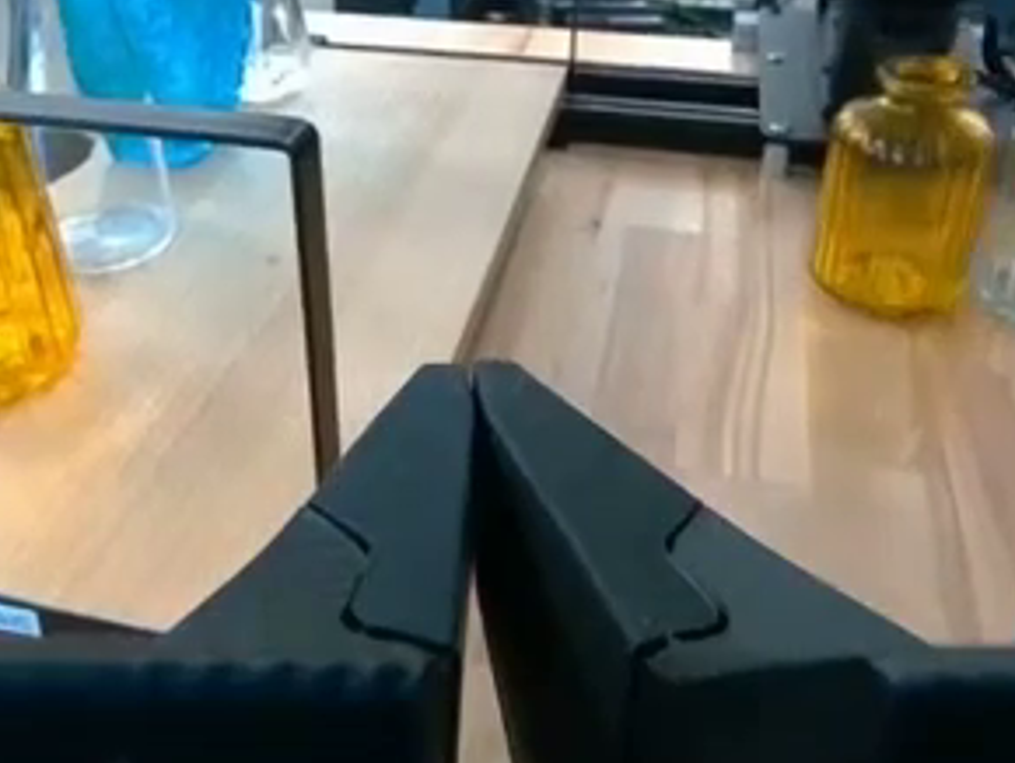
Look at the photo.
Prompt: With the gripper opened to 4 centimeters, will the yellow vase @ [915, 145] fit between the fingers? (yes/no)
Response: No.

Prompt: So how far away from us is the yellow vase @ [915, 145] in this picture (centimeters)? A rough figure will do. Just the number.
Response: 44

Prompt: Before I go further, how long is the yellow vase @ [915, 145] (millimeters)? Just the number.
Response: 104

